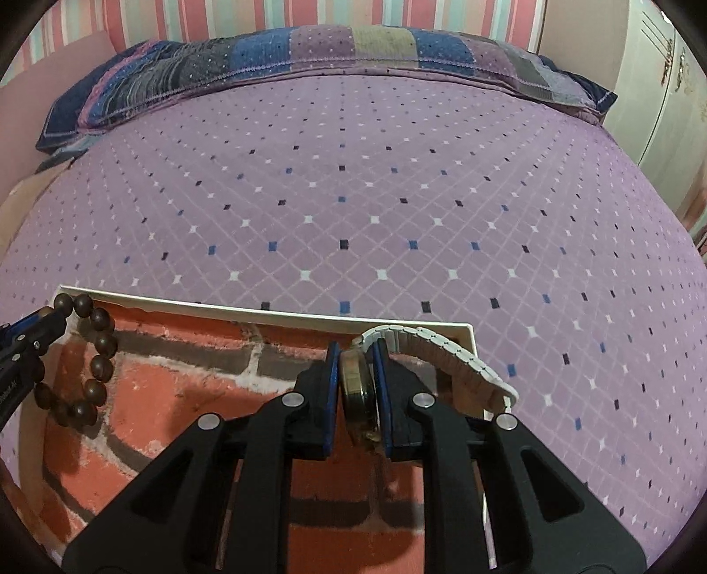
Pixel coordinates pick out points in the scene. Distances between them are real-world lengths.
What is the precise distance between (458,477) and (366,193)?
22.5cm

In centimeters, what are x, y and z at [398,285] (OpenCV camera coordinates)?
(3.1, 0.3, 18.2)

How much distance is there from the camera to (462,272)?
0.620 ft

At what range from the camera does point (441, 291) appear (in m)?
0.18

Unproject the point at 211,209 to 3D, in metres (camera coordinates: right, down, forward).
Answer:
(-0.131, -0.067, 0.224)

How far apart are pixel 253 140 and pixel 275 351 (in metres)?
0.28

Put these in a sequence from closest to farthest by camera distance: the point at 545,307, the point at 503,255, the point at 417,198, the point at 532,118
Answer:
the point at 545,307, the point at 503,255, the point at 417,198, the point at 532,118

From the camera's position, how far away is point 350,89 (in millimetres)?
446

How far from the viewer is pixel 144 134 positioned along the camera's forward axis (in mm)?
399

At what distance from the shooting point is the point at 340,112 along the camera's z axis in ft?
1.18

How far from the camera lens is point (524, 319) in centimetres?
16.7

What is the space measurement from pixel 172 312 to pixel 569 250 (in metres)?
0.33

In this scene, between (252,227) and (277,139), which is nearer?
(252,227)

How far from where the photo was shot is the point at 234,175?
0.837 ft

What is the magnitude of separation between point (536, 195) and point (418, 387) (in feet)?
0.95

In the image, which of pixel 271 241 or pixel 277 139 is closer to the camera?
pixel 271 241

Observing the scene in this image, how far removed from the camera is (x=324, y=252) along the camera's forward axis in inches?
7.65

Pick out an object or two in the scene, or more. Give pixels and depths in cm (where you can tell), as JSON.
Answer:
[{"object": "wristwatch", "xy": [360, 389], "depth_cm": 8.7}, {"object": "white wardrobe", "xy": [663, 88]}]
